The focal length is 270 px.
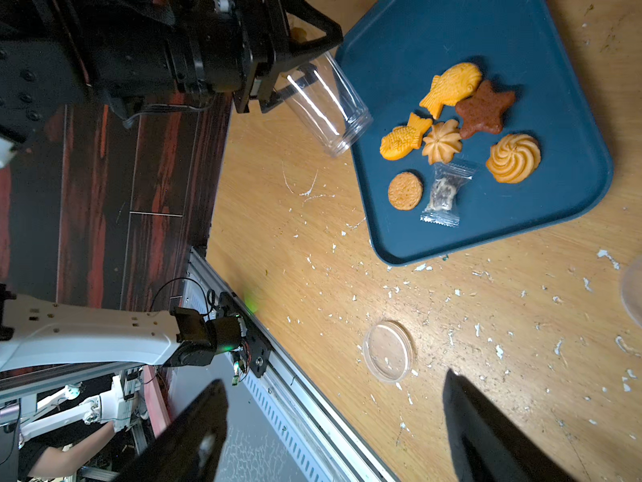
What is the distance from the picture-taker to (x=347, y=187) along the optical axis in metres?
0.382

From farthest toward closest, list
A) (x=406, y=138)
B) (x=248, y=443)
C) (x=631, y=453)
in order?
(x=248, y=443) → (x=406, y=138) → (x=631, y=453)

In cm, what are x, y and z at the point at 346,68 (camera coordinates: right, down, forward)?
(3.7, -23.0, 38.1)

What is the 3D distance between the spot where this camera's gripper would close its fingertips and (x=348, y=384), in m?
0.315

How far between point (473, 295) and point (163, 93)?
1.093 feet

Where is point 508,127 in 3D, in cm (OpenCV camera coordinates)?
(17.6, -9.9, 24.3)

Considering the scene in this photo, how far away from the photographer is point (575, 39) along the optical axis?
0.212 meters

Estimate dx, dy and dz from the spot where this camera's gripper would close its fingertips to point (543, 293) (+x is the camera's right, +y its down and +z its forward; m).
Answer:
(0.190, -0.007, 0.131)

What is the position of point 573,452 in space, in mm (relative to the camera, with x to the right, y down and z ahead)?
(207, 162, 212)

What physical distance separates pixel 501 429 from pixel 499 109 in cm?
25.6

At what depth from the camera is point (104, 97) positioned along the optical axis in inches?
8.51

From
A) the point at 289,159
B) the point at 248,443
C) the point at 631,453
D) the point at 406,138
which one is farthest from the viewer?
the point at 248,443

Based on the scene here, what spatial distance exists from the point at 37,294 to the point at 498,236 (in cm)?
83.4

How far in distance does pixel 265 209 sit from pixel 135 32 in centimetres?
34.0

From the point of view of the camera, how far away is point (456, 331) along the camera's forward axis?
277 mm

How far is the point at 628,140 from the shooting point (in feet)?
0.627

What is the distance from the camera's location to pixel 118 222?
24.90 inches

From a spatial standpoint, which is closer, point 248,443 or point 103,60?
point 103,60

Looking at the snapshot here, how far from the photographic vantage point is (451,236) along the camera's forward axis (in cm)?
28.0

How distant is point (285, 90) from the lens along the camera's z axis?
0.276 metres

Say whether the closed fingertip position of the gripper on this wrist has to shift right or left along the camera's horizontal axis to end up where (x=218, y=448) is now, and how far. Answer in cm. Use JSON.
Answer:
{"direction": "left", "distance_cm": 3.9}

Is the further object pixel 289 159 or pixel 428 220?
pixel 289 159

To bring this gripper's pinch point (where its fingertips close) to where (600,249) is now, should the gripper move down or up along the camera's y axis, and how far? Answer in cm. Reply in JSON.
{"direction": "up", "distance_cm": 4.4}

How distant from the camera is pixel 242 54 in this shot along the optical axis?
0.738 ft

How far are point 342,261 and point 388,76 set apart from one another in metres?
0.234

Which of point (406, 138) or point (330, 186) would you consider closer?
point (406, 138)

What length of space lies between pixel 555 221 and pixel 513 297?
2.82 inches
